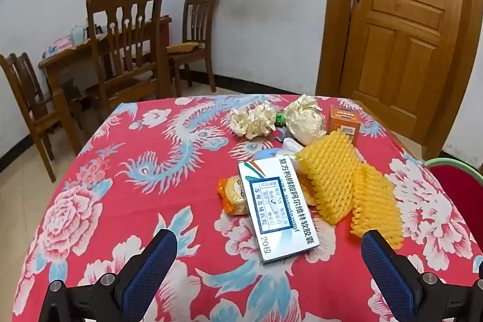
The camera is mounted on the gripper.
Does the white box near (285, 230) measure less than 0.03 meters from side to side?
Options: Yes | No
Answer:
No
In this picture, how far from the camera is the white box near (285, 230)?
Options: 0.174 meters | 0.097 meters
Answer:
0.174 meters
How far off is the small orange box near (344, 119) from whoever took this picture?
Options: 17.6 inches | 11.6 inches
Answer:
11.6 inches
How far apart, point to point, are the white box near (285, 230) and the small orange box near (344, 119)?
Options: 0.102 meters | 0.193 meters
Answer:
0.193 meters
